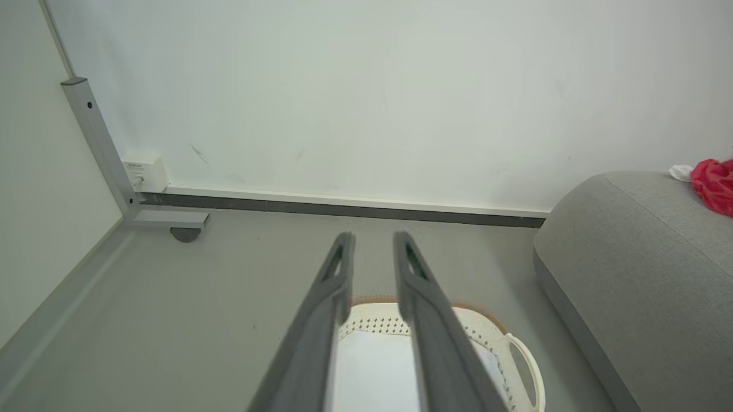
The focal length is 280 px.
pixel x=264, y=279 depth ... 0.662 m
pixel x=611, y=262/pixel x=400, y=158 farther from lens ... Pixel x=400, y=158
estimated depth of pixel x=107, y=16 ... 0.547 m
pixel x=635, y=197 observed depth ... 0.491 m
distance from camera to pixel x=500, y=79 ... 0.662 m
sensor-to-pixel x=198, y=230 distance ... 0.726 m
pixel x=611, y=262 to pixel x=264, y=279 straight line ... 0.709 m
d(pixel x=500, y=79, pixel x=107, y=16) ... 0.878 m
